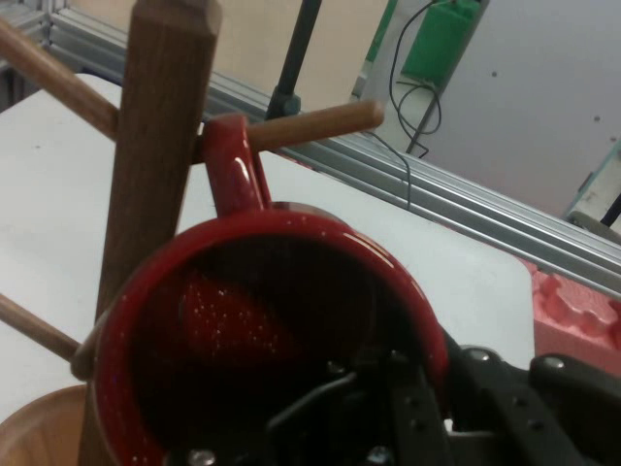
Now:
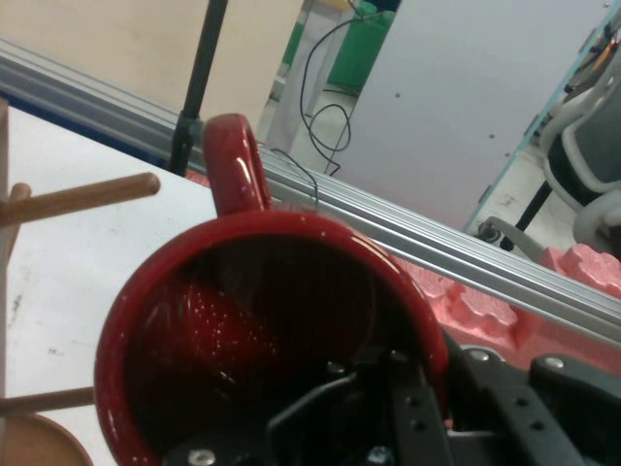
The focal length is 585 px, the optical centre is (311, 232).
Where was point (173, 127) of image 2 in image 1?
[261, 106]
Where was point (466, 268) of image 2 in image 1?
[568, 259]
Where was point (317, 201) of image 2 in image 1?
[410, 185]
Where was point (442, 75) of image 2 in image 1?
[545, 52]
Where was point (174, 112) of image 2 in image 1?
[262, 92]
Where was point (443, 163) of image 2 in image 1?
[541, 148]
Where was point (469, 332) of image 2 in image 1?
[565, 330]
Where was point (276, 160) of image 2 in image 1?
[366, 143]
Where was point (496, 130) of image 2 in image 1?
[600, 113]
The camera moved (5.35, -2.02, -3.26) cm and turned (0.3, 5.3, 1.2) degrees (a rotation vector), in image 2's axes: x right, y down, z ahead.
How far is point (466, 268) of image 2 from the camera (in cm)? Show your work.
In image 1: (568, 259)
Lens distortion: small
With the camera's turn undone = (568, 259) rotated by (-0.3, -5.3, -1.2) degrees = (506, 256)
Disparity in x = 506 - 466 = 40 px
Pixels from centre = 506 - 311 = 195 px
Depth = (focal length * move right - pixels from centre * move ahead) / disparity = (585 * 5.35 - 195 * (-3.26)) / 40 = (3129.75 - (-635.7)) / 40 = 3765.45 / 40 = 94.1 cm
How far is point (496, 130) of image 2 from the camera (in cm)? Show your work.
In image 1: (600, 113)
Lens distortion: small
With the camera's turn undone = (600, 113) rotated by (-0.3, -5.3, -1.2) degrees = (533, 116)
Disparity in x = 533 - 496 = 37 px
Pixels from centre = 533 - 311 = 222 px
Depth = (focal length * move right - pixels from centre * move ahead) / disparity = (585 * 5.35 - 222 * (-3.26)) / 37 = (3129.75 - (-723.72)) / 37 = 3853.47 / 37 = 104.1 cm
